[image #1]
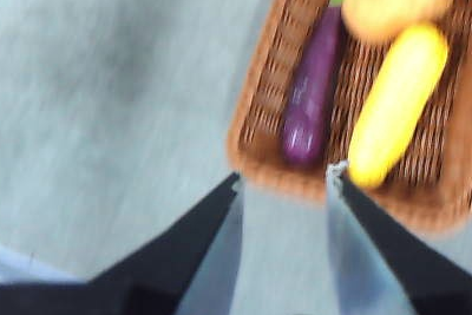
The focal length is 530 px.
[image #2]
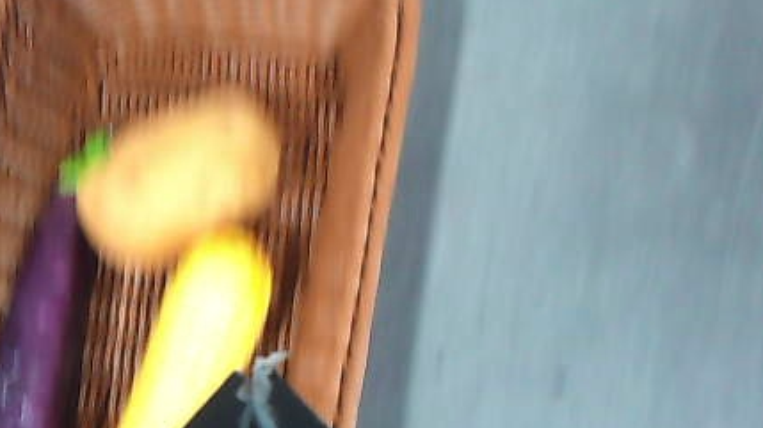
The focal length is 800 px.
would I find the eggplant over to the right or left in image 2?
left

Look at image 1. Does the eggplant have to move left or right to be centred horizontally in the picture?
left

